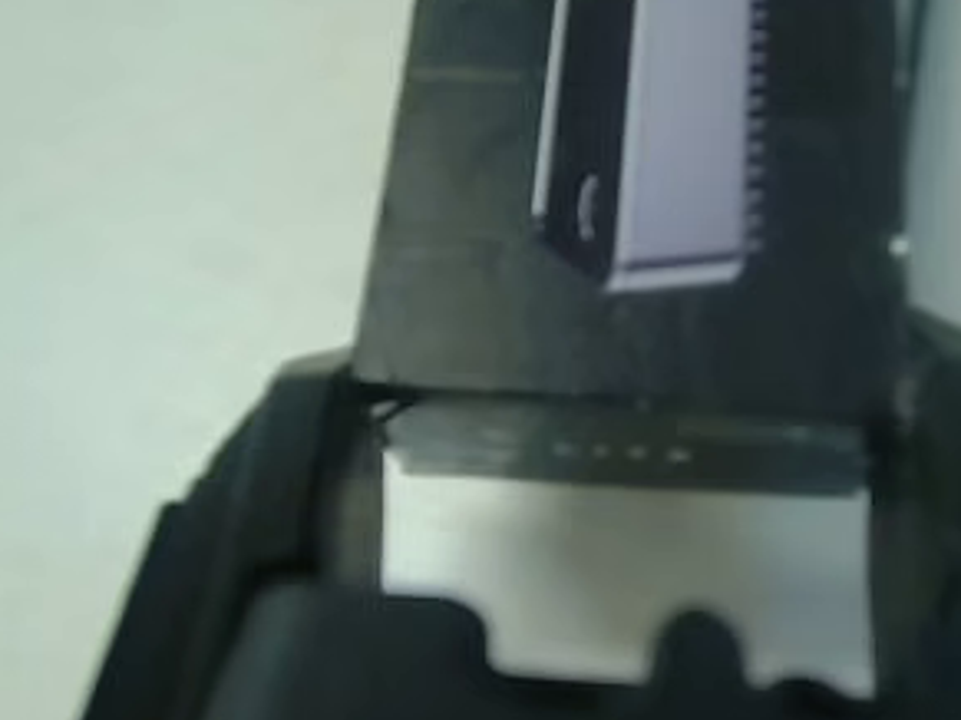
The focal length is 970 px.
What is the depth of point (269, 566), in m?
0.07
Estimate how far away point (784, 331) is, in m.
0.09
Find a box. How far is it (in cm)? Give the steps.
Location: (645, 186)
Opposite edges: (410, 52), (892, 62)
Apparent size = sqrt((892 - 410)^2 + (62 - 52)^2) = 482 px
True size: about 5.0 cm
Distance = focal length * true size / apparent size = 970 * 5.0 / 482 = 10.1 cm
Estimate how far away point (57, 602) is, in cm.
13.7
